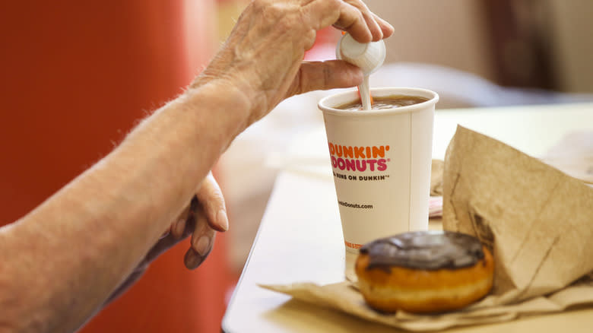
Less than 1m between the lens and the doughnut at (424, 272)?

Yes.

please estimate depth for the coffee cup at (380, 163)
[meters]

0.653m.

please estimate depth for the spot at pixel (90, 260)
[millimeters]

559mm.

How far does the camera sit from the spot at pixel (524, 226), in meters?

0.587m.

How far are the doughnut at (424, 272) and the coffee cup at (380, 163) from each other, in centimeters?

13.5cm.

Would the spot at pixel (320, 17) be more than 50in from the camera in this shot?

No.

